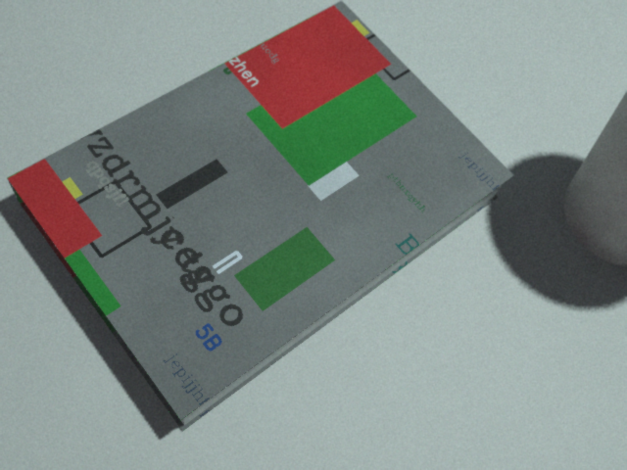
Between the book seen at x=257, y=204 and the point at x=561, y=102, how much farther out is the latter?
82 millimeters
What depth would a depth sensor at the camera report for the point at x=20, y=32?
391 millimeters
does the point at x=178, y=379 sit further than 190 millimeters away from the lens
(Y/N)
Y
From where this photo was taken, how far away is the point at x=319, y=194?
344 millimeters
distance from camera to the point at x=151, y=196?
332 millimeters
